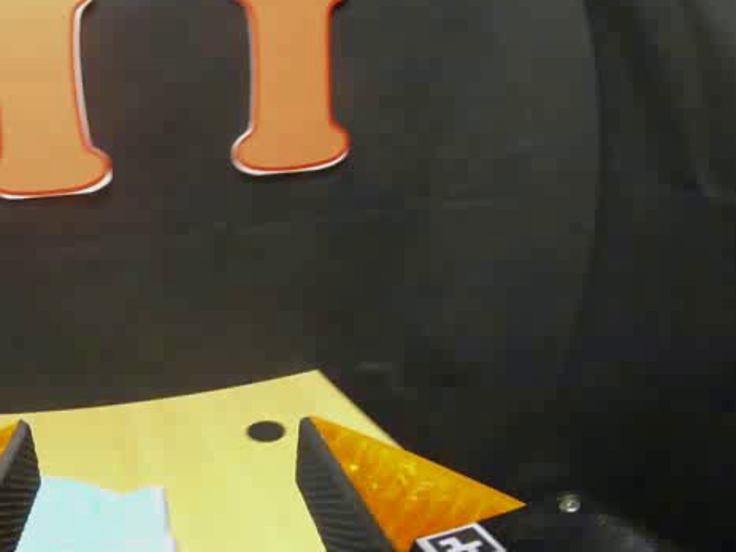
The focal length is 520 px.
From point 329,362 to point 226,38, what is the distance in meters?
0.573

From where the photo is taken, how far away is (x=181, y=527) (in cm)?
43.8

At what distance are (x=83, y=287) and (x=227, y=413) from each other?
283 mm

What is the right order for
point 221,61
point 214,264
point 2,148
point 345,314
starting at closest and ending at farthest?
point 2,148 → point 221,61 → point 214,264 → point 345,314

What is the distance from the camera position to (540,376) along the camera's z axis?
0.781 m

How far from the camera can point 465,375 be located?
2.720 feet

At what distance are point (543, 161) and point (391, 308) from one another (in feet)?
1.155

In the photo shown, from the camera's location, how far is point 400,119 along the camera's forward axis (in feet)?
2.340

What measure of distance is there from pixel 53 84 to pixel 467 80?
1.981 feet

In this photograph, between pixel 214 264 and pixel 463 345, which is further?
pixel 463 345

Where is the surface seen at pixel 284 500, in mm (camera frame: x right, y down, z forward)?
(-64, 273, 499)

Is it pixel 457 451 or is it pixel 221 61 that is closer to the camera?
pixel 221 61

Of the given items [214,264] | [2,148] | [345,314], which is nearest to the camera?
[2,148]

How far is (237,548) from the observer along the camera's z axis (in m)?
0.419

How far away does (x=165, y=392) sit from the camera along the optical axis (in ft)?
2.318

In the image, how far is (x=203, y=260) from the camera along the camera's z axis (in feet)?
2.125

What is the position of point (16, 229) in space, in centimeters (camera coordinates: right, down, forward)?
(-42.0, -5.7, 50.5)

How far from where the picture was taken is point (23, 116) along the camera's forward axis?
45.7 centimetres

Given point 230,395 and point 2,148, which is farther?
point 230,395

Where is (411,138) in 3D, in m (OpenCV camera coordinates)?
(0.074, -0.222, 0.734)

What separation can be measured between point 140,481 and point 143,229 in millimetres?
357

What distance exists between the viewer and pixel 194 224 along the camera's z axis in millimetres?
619

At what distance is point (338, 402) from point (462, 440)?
0.283m
